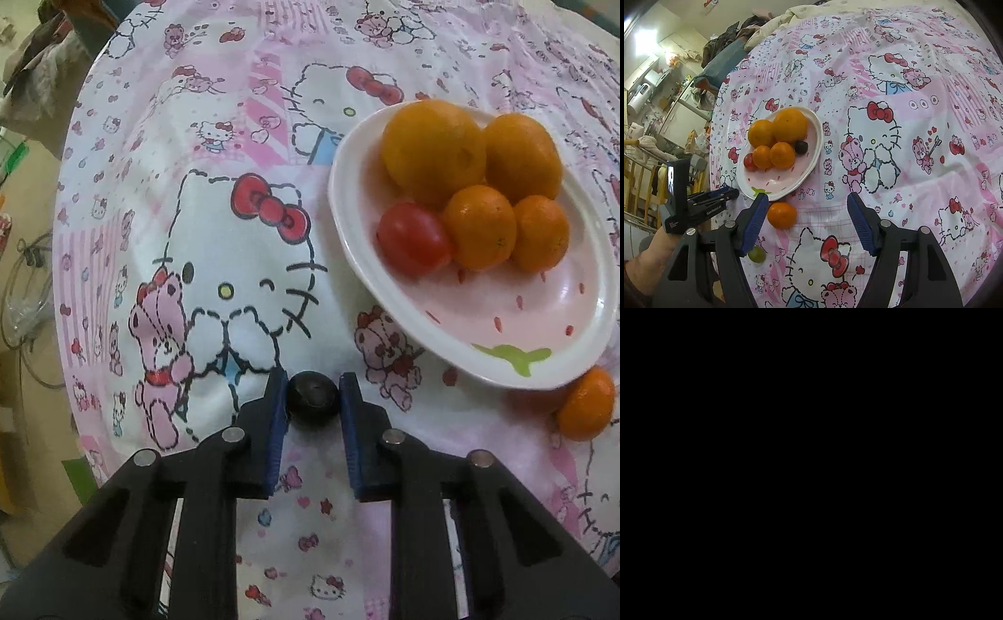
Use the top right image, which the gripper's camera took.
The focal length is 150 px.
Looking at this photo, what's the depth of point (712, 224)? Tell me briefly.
It's about 274 mm away.
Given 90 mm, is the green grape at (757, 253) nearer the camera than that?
no
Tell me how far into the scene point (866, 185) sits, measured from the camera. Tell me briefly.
Estimated at 177 mm.
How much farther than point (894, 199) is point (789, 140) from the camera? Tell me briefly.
Point (789, 140) is 96 mm farther back.
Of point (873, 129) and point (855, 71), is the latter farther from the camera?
yes
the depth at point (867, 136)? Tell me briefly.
Looks like 197 mm.
